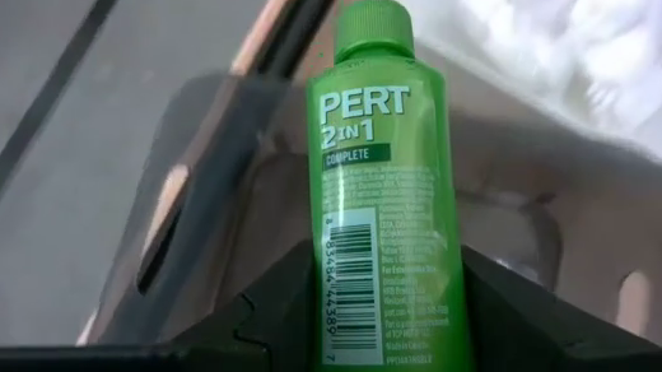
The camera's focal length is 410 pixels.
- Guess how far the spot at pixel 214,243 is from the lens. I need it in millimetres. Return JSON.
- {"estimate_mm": 234}
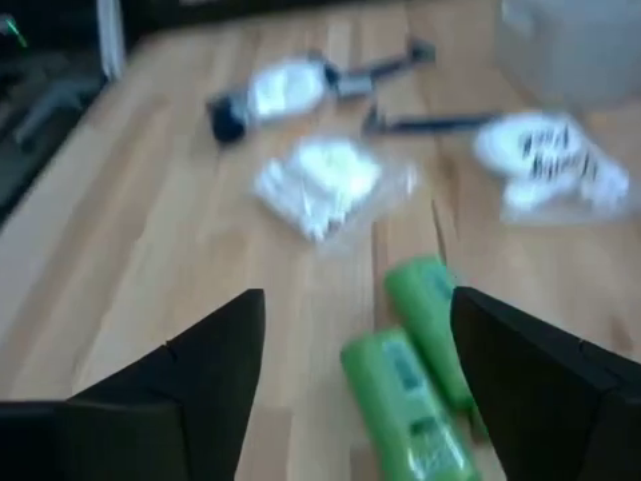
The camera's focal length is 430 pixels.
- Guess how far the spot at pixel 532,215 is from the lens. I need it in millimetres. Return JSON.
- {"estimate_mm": 279}
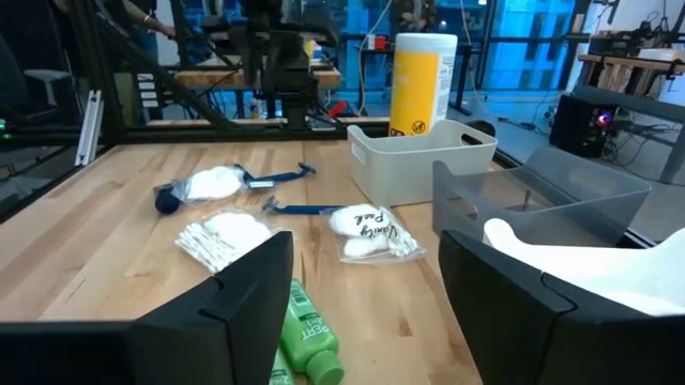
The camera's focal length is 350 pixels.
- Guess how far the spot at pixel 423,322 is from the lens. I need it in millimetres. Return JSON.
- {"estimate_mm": 296}
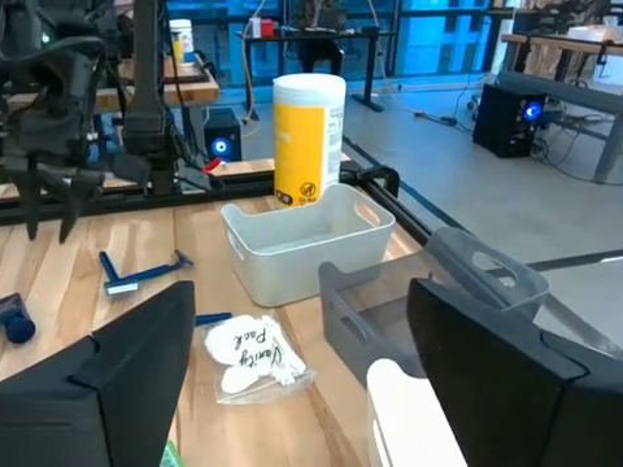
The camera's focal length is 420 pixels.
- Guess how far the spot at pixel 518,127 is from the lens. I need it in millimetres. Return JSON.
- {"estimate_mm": 3539}
